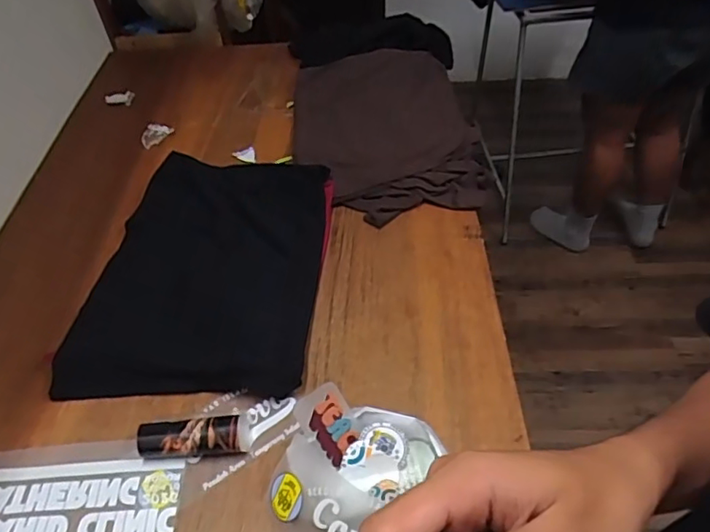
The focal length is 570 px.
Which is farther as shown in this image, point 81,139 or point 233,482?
point 81,139

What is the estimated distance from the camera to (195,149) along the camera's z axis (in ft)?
3.959

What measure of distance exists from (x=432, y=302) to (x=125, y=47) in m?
1.151

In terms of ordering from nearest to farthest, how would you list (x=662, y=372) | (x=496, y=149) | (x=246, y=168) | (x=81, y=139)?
(x=246, y=168) < (x=81, y=139) < (x=662, y=372) < (x=496, y=149)

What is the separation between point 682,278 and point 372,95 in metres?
1.372

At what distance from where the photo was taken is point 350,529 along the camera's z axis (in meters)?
0.627

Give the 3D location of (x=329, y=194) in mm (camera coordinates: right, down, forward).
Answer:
(-47, -133, 1046)

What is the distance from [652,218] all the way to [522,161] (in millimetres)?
520

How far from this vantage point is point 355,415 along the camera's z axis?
0.722 meters

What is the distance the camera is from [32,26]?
1464 millimetres

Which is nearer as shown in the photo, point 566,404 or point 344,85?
point 344,85

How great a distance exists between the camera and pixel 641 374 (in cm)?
170.1

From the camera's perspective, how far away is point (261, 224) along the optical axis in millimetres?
979

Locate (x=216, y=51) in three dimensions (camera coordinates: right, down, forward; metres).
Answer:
(-0.369, -0.570, 1.501)

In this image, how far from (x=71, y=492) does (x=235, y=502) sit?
21.2 centimetres

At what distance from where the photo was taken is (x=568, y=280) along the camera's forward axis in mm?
1961

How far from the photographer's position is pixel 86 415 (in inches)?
30.94

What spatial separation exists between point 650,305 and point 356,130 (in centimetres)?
125.2

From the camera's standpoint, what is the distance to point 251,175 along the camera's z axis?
1059mm

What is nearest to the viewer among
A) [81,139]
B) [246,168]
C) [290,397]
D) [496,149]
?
[290,397]

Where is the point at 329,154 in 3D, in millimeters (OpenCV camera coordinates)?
(-50, -220, 1119)

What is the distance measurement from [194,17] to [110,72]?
264 mm

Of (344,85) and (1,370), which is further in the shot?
(344,85)
